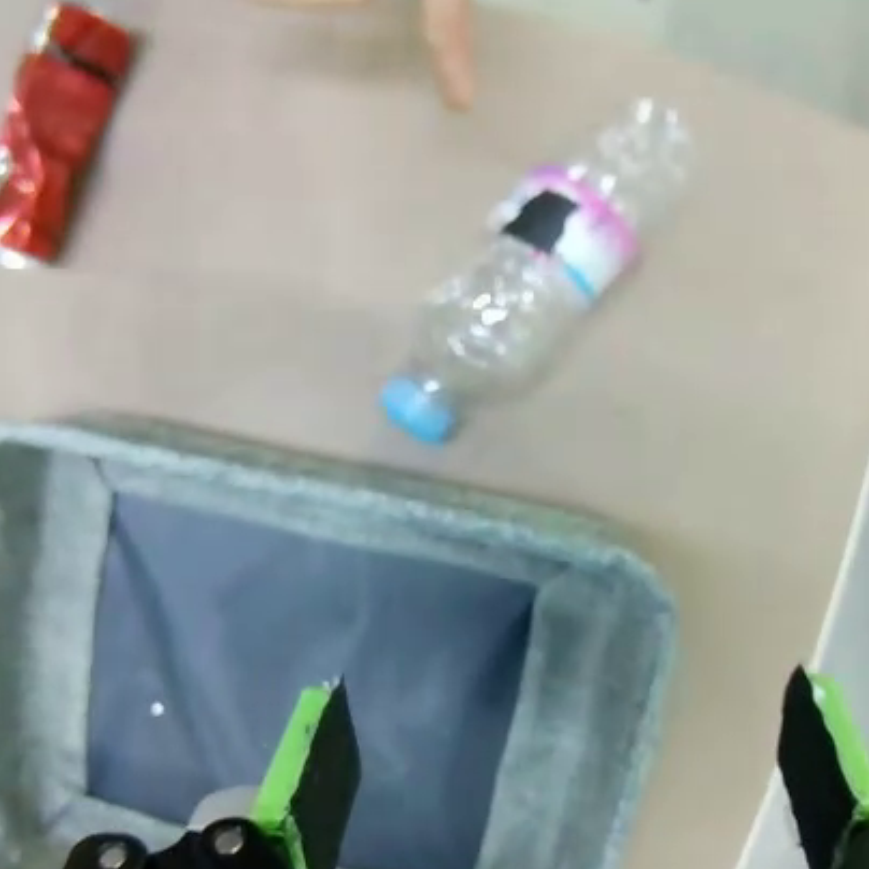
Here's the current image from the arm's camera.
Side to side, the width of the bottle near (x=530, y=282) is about 0.05 m.
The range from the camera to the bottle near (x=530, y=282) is 0.30 m.
